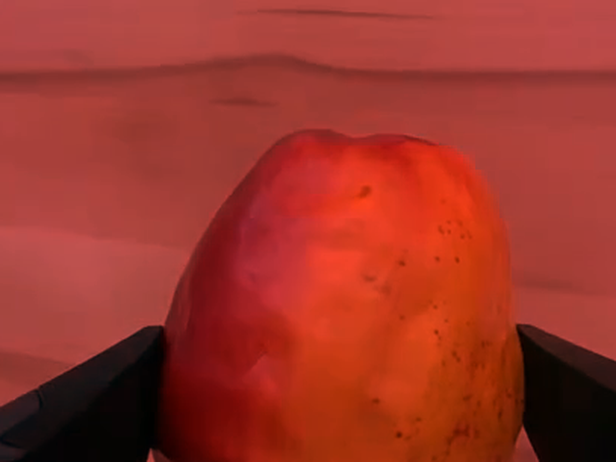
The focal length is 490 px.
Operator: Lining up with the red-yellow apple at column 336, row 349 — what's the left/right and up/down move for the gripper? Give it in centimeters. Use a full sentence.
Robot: Getting the TCP in line with the red-yellow apple at column 336, row 349 takes 0.5 cm to the left and 1.7 cm up.
